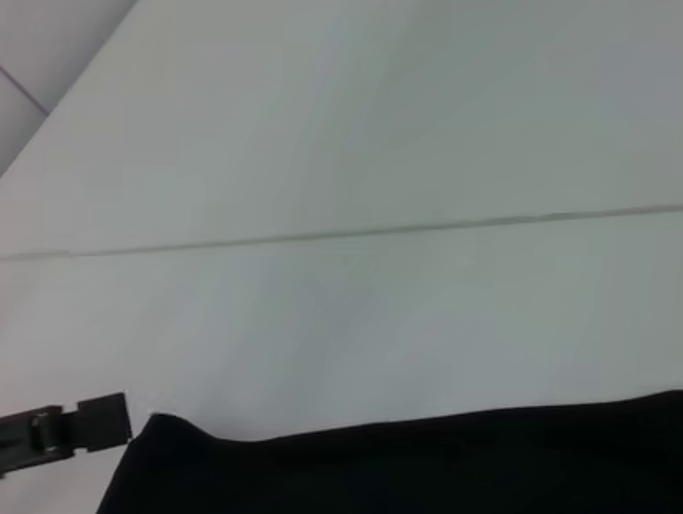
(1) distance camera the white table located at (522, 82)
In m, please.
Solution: 0.528m.
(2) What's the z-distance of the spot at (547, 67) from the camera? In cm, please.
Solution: 52.3cm.
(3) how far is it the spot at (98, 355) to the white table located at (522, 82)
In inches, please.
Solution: 11.4in.
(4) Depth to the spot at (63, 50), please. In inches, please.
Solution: 38.8in.
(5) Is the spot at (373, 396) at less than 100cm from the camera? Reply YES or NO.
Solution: YES.
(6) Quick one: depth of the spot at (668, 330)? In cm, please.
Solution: 36.6cm.
